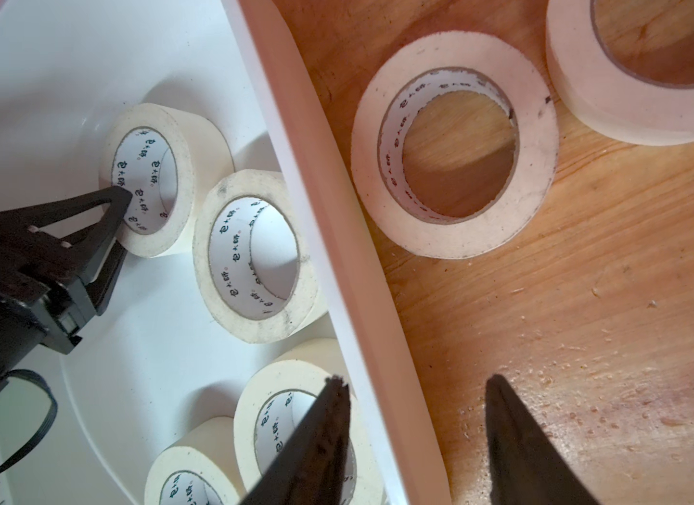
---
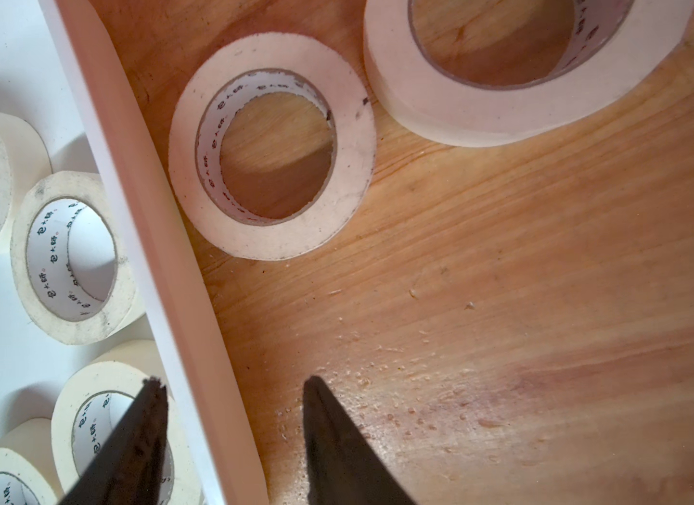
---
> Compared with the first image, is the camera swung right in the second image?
Yes.
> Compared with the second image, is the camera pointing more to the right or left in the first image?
Left.
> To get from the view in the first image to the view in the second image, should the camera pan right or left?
Right.
